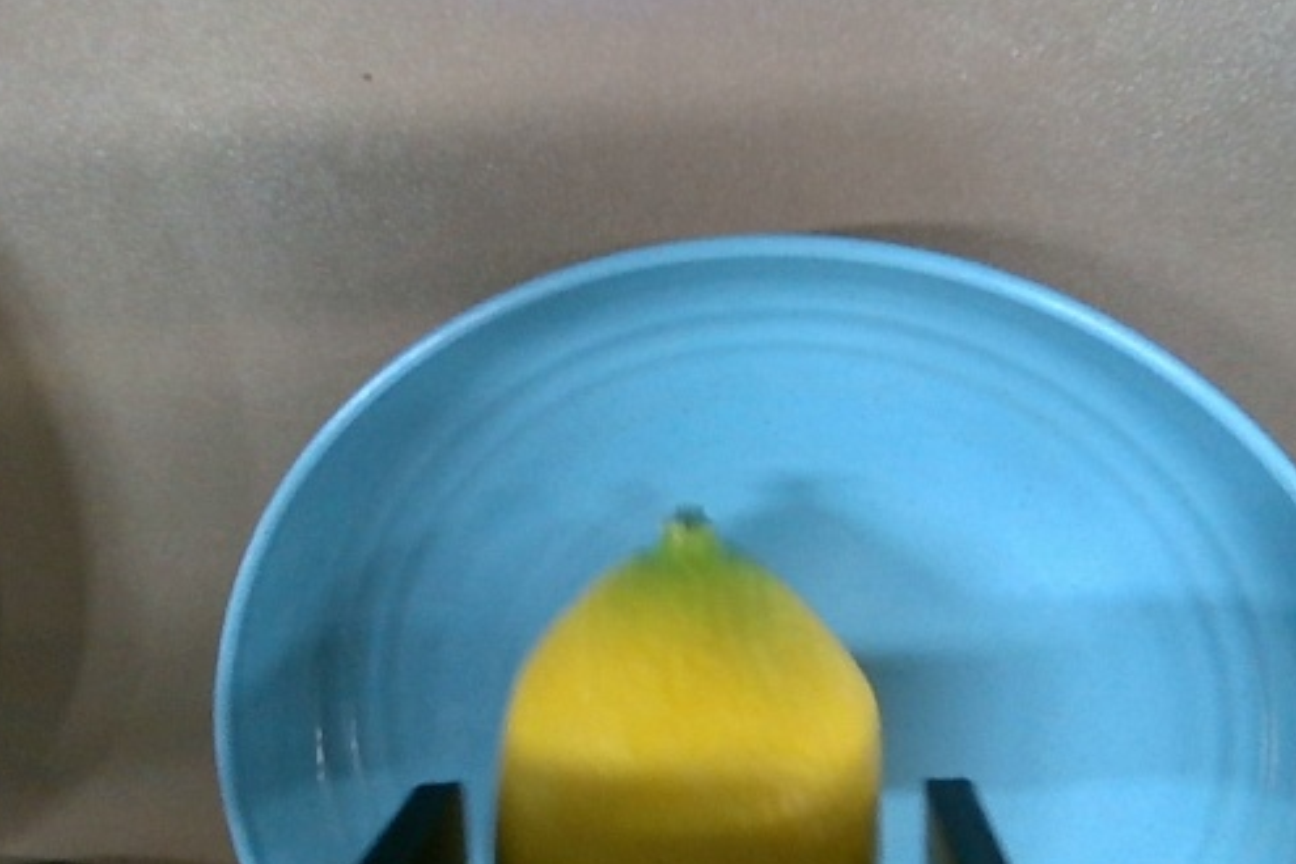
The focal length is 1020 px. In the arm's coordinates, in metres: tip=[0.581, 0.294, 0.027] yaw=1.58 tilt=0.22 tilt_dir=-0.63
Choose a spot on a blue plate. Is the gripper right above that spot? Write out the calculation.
Blue plate: pixel (1072, 572)
Where the gripper would land: (696, 812)
Offset right in the picture ≈ 0.060 m
Offset up in the picture ≈ 0.034 m
Picture right, in the arm's axes = (cos(yaw), sin(yaw)) = (cos(1.58), sin(1.58)) = (-0.009, 1.000)
Picture up, in the arm's axes = (-sin(yaw), cos(yaw)) = (-1.000, -0.009)
Move = offset right × picture right + offset up × picture up = 0.060 × (-0.009, 1.000) + 0.034 × (-1.000, -0.009) = (-0.035, 0.060) m
Target = tip + move = (0.581, 0.294) + (-0.035, 0.060) = (0.546, 0.354) m
Distance to move = √((-0.035)² + 0.060²) = 0.069 m
Lined up (within 0.02 m)? 0.069 ≥ 0.02, so no
